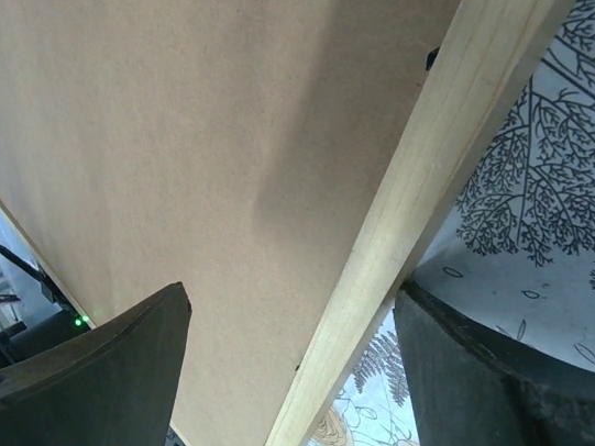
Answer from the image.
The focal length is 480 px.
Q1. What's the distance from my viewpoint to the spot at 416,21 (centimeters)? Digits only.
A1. 10.5

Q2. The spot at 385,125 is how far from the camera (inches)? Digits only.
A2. 4.8

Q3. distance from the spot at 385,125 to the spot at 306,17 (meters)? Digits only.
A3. 0.035

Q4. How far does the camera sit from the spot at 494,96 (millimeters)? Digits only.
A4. 98

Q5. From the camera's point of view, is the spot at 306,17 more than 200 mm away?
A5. no

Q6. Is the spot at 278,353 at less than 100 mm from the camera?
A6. no

